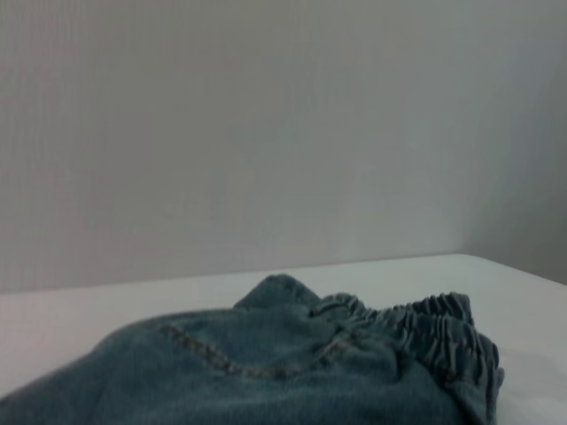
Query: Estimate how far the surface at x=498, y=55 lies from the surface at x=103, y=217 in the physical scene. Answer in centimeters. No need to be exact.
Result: 50
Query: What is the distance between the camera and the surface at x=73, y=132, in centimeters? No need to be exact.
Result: 43
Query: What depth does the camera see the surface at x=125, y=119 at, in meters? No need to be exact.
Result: 0.45
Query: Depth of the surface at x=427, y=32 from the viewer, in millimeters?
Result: 588
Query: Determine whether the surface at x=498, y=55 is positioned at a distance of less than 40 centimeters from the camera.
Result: No.
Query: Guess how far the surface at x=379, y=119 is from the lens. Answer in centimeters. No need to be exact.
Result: 59
